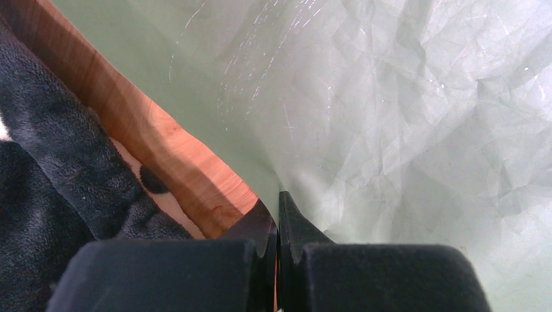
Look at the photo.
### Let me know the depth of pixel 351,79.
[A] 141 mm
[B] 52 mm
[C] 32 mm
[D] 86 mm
A

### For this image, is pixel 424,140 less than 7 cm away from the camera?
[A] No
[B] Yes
A

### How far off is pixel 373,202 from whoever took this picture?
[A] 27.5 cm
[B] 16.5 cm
B

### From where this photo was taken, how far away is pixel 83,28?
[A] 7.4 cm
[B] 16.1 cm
B

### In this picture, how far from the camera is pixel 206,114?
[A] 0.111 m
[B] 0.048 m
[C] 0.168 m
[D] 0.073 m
C

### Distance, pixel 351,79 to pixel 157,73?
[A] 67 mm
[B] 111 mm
B

